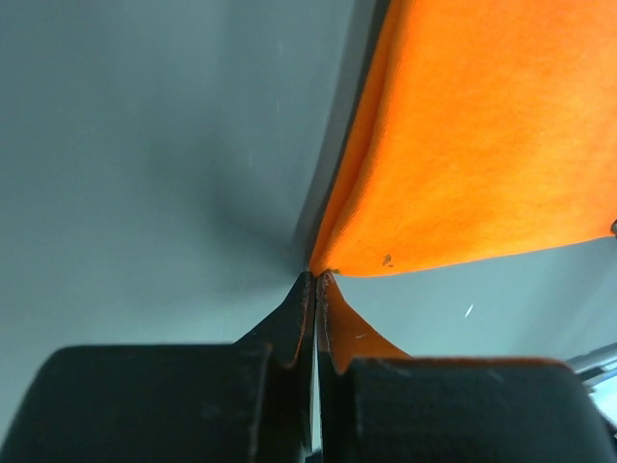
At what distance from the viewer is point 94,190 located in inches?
3.95

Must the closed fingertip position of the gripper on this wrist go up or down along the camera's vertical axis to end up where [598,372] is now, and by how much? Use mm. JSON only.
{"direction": "down", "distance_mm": 170}

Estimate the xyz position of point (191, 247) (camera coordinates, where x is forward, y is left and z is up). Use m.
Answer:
(0.123, 0.040, -0.005)

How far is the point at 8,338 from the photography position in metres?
0.114

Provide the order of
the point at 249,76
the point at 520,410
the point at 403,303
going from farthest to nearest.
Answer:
the point at 403,303
the point at 249,76
the point at 520,410

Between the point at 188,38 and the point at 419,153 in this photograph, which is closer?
the point at 188,38

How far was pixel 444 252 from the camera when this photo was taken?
0.179 meters

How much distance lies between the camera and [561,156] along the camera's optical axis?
0.167 metres

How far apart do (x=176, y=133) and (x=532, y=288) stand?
26.0 cm

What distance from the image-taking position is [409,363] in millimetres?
33

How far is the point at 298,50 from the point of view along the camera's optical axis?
10.2cm

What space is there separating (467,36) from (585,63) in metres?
0.061

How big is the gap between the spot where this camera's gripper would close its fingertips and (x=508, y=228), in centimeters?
10.8

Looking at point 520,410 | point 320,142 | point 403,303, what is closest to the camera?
point 520,410

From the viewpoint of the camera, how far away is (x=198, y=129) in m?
0.103

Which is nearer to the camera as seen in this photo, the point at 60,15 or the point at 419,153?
the point at 60,15

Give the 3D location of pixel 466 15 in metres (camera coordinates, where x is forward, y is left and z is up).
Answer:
(0.110, -0.045, 0.064)

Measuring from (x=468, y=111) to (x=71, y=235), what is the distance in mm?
132

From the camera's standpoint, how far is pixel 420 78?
0.116 metres

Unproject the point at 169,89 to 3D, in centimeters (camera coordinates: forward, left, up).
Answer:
(9.4, 3.6, 3.6)

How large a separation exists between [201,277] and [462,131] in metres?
0.106

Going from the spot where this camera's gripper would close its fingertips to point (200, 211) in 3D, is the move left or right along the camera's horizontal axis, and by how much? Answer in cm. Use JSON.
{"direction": "left", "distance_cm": 3.6}

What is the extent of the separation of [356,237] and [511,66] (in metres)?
0.080

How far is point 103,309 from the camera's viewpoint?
0.122m

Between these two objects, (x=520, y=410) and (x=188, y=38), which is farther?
(x=188, y=38)

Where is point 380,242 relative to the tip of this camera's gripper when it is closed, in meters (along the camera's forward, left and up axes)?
(0.004, -0.026, 0.015)

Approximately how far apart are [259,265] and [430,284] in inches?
4.02
